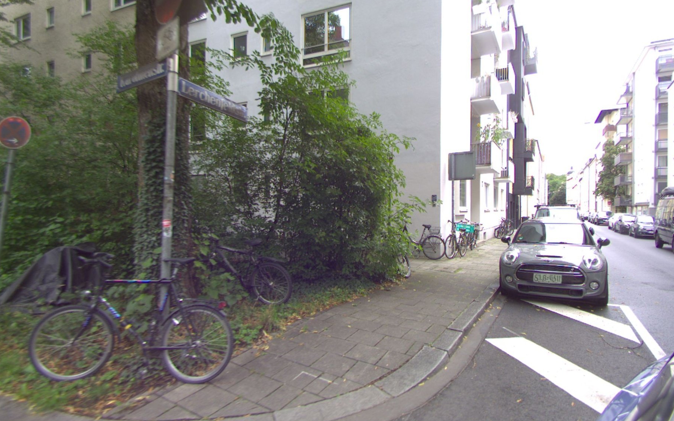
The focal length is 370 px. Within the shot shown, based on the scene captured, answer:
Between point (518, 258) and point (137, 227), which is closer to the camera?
point (137, 227)

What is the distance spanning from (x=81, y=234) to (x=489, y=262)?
9.50m

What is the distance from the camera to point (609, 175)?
6410 centimetres

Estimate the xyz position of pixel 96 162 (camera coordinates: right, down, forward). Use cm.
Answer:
(-363, -70, 556)

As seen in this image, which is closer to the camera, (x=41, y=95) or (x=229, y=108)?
(x=229, y=108)

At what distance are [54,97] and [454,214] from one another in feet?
35.3

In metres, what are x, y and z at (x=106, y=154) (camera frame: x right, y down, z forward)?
(-3.52, -0.82, 5.62)

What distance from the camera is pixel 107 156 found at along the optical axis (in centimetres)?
581

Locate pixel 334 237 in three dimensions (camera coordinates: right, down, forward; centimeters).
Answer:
(-4, 45, 638)

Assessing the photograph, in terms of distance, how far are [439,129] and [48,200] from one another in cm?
948

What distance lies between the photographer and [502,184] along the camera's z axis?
927 inches

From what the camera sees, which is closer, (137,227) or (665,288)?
(137,227)

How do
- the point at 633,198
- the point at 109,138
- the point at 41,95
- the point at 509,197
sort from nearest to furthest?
1. the point at 109,138
2. the point at 41,95
3. the point at 509,197
4. the point at 633,198

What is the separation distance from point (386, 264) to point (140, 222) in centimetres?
471

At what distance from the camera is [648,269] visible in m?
9.82

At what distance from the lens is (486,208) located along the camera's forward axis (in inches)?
776

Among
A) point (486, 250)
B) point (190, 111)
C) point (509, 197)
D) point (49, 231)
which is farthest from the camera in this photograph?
point (509, 197)

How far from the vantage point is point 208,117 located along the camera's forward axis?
29.5 feet

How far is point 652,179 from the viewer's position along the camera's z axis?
40.1m

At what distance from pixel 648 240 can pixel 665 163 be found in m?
27.1

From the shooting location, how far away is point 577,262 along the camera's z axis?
603 centimetres

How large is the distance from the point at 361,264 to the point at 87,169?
17.5 ft

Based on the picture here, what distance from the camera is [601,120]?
75.2 meters
